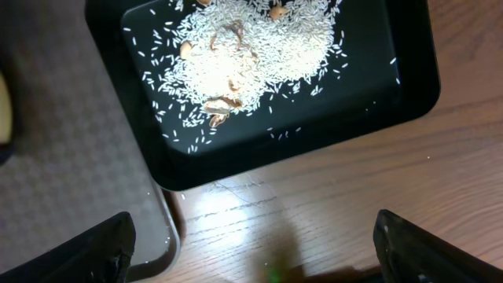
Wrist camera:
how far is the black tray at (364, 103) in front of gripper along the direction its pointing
approx. 18.2 centimeters
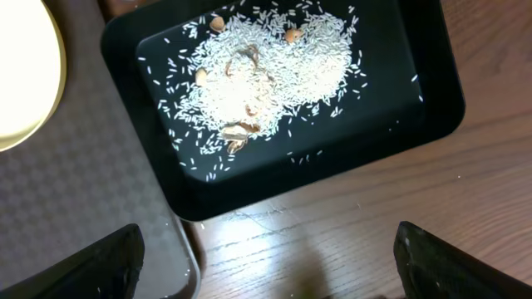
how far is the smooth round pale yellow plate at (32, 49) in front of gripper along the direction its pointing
approx. 19.7 centimeters
